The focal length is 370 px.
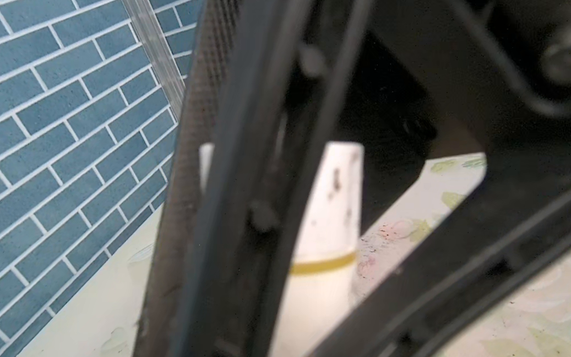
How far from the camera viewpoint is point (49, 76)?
22.76 inches

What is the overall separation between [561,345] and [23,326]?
0.662m

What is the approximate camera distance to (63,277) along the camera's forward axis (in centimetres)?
58.3

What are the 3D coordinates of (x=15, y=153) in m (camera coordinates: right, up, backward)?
(-0.393, 0.032, -0.529)

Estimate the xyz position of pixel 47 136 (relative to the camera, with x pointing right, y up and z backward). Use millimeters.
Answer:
(-372, 59, -571)

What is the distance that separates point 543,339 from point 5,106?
68.9 cm

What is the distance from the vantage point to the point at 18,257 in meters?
0.528

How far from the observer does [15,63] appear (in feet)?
1.759

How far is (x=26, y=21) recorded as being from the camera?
1.813ft

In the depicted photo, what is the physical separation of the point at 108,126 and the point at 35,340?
0.341m

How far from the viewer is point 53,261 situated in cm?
57.1

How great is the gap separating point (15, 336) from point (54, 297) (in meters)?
0.070

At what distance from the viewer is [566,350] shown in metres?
0.299

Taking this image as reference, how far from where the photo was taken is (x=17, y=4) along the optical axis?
54.5cm
